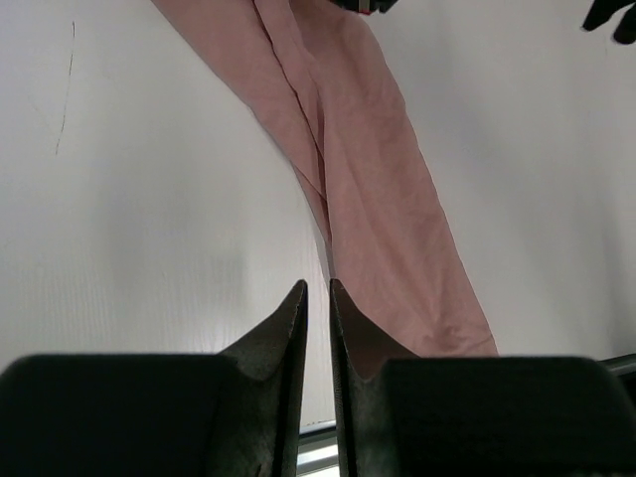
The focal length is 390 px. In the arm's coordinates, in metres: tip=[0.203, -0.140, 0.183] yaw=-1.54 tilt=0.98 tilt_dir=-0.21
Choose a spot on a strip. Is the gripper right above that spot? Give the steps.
Strip: at (383, 263)
Where the gripper would land: (247, 275)
Offset right in the picture ≈ 0.117 m
Offset up in the picture ≈ 0.008 m
Picture right, in the arm's axes = (cos(yaw), sin(yaw)) = (cos(-1.54), sin(-1.54)) = (0.031, -1.000)
Picture up, in the arm's axes = (-sin(yaw), cos(yaw)) = (1.000, 0.031)
Move = offset right * picture right + offset up * picture up = 0.117 * (0.031, -1.000) + 0.008 * (1.000, 0.031) = (0.012, -0.117) m
Target = tip + move = (0.203, -0.140) + (0.012, -0.117) = (0.215, -0.257) m
Length of the move = sqrt(0.012^2 + (-0.117)^2) = 0.118 m
Lined up (within 0.02 m)? 0.118 >= 0.02, so no
